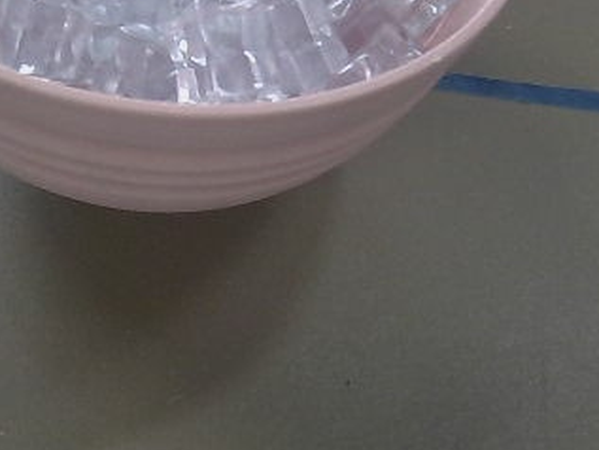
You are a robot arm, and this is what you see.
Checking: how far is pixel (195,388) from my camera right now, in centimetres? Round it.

26 cm

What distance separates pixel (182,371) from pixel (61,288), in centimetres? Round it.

5 cm

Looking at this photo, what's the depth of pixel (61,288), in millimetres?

265 mm

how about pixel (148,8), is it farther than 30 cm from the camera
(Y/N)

N

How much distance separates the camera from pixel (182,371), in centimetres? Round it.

26 cm

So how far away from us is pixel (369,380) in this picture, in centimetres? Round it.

27 cm

